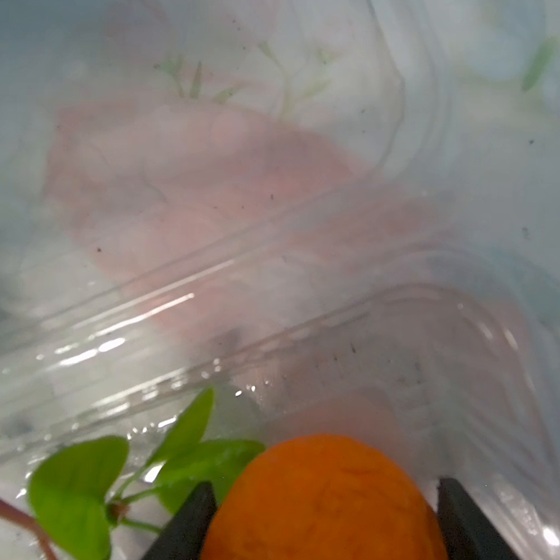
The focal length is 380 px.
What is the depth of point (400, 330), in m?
0.114
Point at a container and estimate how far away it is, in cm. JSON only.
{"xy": [117, 167], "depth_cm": 12.7}
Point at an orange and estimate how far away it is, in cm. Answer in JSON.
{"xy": [325, 528], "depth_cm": 7.2}
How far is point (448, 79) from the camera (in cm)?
11.5
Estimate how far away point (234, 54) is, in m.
0.123
